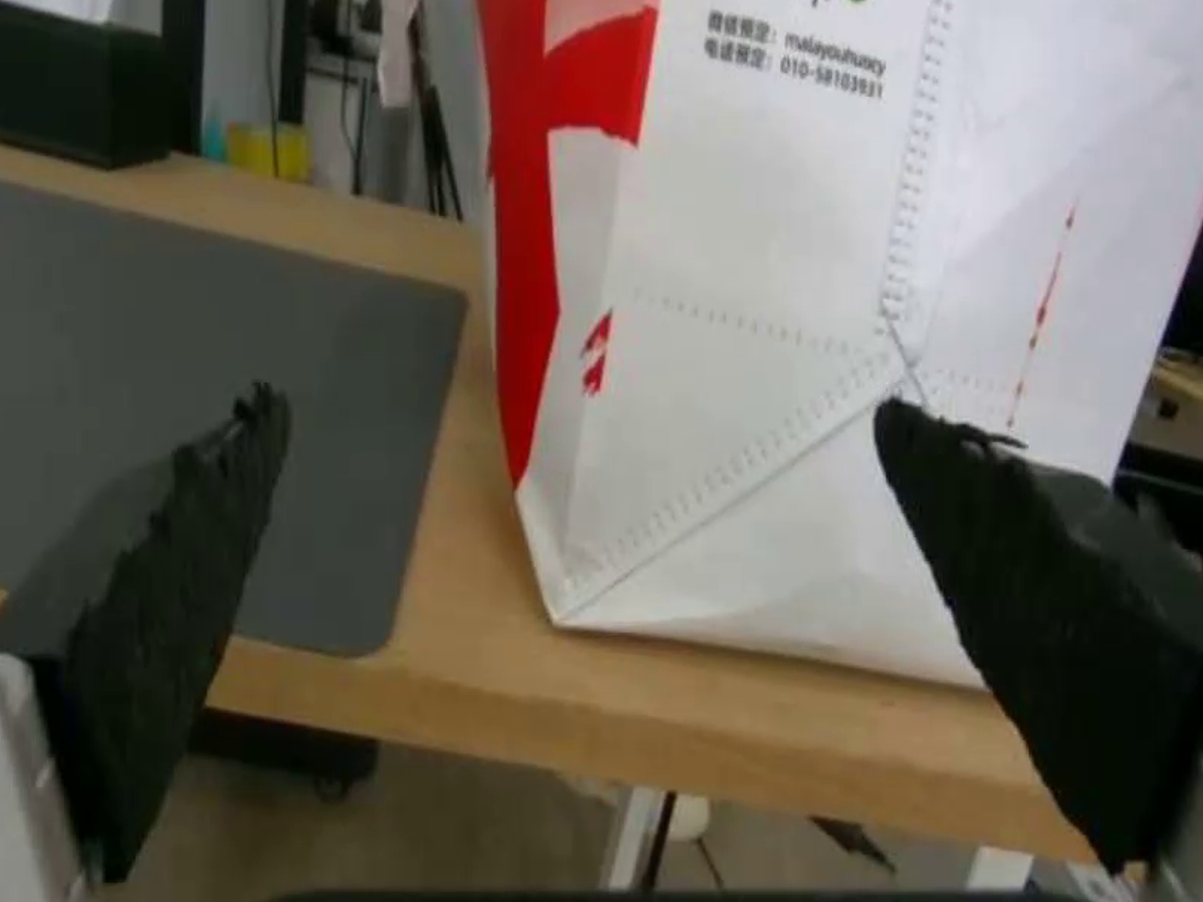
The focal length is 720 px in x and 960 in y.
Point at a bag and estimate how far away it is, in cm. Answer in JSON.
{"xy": [843, 145], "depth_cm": 22.4}
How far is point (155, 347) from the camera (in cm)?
39.3
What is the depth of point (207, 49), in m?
1.021
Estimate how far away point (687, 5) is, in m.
0.219
